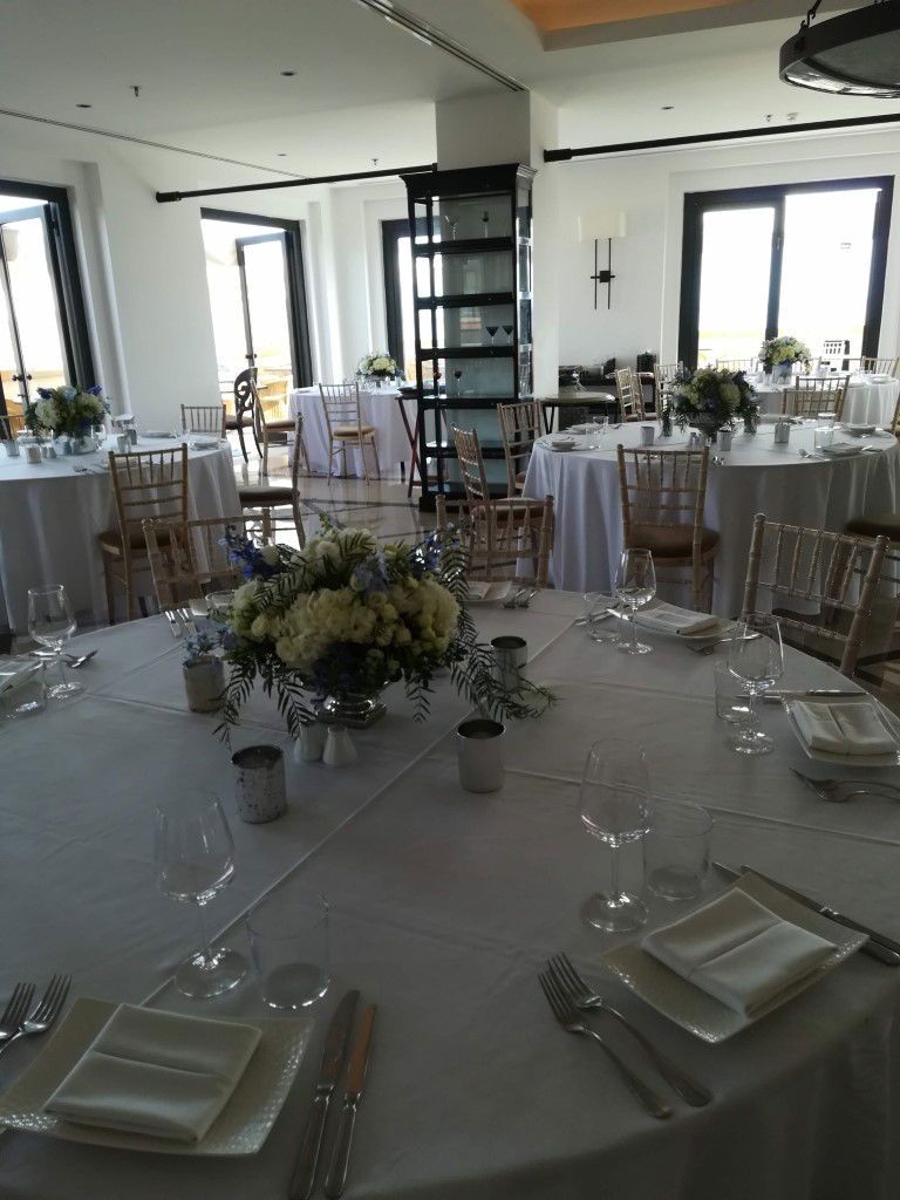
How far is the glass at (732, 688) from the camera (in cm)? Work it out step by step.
Edge pixels: (726, 665), (727, 722)
True size ~ 10.0 cm
Size in pixels = sqrt((727 - 726)**2 + (722 - 665)**2) = 57 px
Focal length ~ 900 px
Distance from the camera = focal length * true size / size in pixels = 900 * 10.0 / 57 = 157.9 cm
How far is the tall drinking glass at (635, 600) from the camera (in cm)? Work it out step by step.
Edge pixels: (636, 549), (636, 654)
True size ~ 22.4 cm
Size in pixels = 654 - 549 = 105 px
Distance from the camera = focal length * true size / size in pixels = 900 * 22.4 / 105 = 192.0 cm
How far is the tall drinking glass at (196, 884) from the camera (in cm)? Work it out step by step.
Edge pixels: (189, 796), (212, 998)
True size ~ 22.1 cm
Size in pixels = sqrt((212 - 189)**2 + (998 - 796)**2) = 203 px
Distance from the camera = focal length * true size / size in pixels = 900 * 22.1 / 203 = 98.0 cm
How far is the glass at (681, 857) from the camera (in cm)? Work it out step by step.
Edge pixels: (680, 802), (672, 902)
True size ~ 12.6 cm
Size in pixels = sqrt((680 - 672)**2 + (902 - 802)**2) = 100 px
Distance from the camera = focal length * true size / size in pixels = 900 * 12.6 / 100 = 113.4 cm
